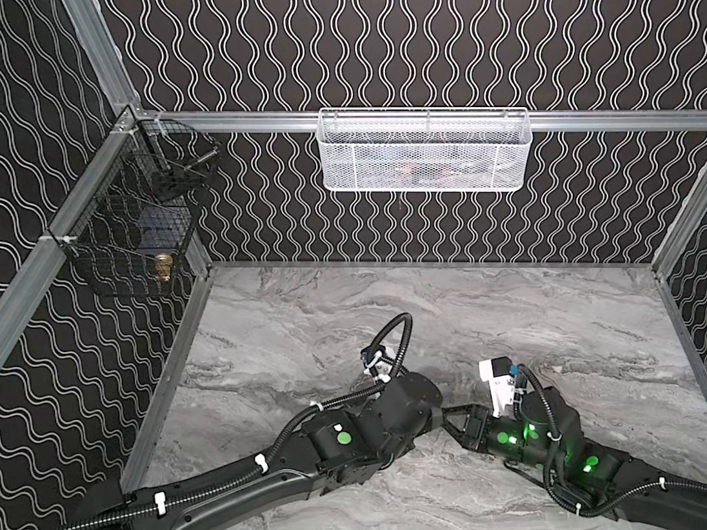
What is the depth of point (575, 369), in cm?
103.3
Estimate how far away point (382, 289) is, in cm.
118.1
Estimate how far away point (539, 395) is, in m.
0.579
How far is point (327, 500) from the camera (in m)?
0.864
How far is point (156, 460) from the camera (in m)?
0.909
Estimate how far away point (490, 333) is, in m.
1.097
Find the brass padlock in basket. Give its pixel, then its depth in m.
(163, 261), 0.821 m
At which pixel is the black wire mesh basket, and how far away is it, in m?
(131, 234), 0.948 m
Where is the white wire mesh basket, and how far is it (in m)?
(464, 155), 0.962 m
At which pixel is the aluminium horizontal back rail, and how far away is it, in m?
(146, 121), 0.927 m
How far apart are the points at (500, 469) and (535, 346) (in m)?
0.303
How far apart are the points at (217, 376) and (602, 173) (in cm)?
94.4
